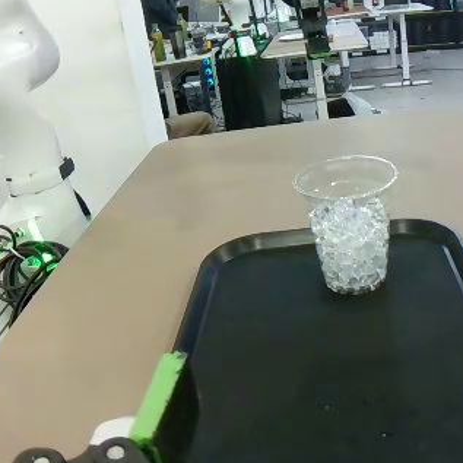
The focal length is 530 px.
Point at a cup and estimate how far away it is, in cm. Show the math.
Pixel: (342, 189)
Endpoints: (339, 158), (380, 283)
Size in pixels = √((380 - 339)² + (283 - 158)²) = 132 px
Physical size ≈ 11.7 cm
Distance = focal length × physical size / size in pixels = 530 × 11.7 / 132 = 47.0 cm
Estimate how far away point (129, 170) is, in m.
1.99
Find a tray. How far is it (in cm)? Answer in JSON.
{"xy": [339, 414], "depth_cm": 32.9}
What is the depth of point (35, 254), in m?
0.81
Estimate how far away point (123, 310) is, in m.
0.49
